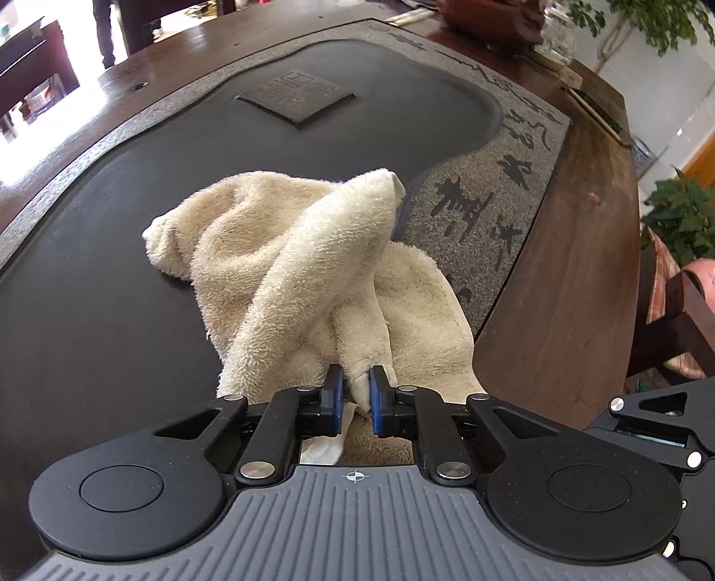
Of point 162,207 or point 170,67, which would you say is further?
point 170,67

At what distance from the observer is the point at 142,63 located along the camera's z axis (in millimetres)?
326

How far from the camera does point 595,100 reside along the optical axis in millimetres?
506

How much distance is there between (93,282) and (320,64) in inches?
13.94

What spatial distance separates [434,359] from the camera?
0.17 meters

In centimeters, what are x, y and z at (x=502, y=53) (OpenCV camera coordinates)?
(28.3, -46.1, 47.2)

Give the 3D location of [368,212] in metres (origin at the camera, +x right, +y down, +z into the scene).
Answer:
(0.005, -0.032, 0.132)

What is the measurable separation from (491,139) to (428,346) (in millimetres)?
265

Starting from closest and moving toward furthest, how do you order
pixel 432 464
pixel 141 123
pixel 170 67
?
pixel 432 464 → pixel 141 123 → pixel 170 67

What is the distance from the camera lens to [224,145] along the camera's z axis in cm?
26.0

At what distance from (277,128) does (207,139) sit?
0.219 ft

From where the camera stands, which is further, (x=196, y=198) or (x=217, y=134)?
(x=217, y=134)

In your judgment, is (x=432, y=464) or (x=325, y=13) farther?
(x=325, y=13)

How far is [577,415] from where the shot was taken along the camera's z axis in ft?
0.62

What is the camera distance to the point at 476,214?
0.836 ft

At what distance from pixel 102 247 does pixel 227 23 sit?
18.55 inches

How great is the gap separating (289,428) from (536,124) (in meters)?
0.46

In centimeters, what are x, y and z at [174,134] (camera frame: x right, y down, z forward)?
(-17.6, -15.4, 26.2)

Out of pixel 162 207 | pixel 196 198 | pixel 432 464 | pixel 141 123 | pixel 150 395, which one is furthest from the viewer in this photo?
pixel 141 123

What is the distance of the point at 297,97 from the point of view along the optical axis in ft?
0.99

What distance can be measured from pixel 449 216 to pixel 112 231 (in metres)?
0.27

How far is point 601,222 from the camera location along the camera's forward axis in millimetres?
290

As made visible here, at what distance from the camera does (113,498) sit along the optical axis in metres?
0.04
